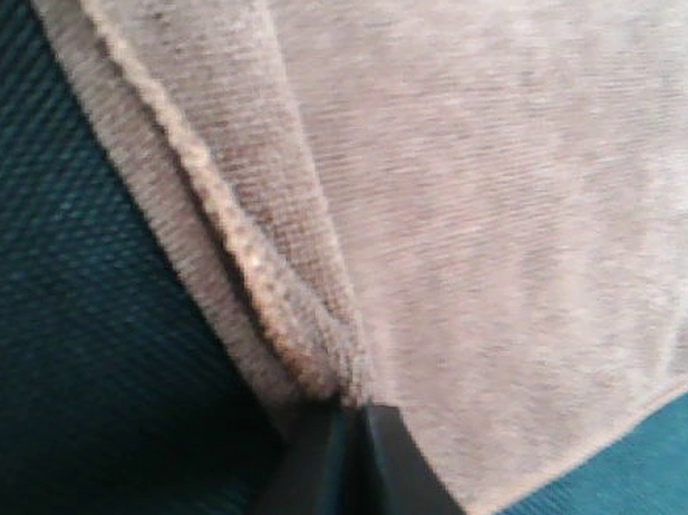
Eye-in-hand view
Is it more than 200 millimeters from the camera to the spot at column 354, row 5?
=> no
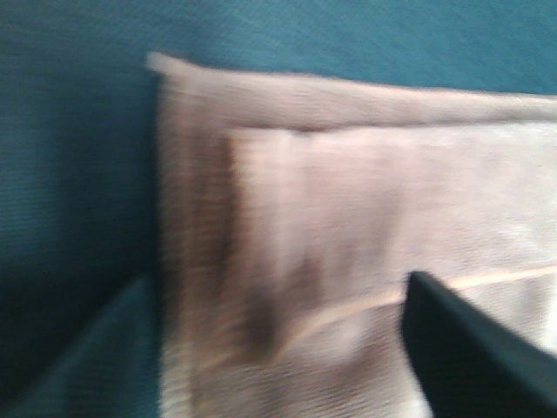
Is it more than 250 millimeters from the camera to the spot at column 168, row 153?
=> no
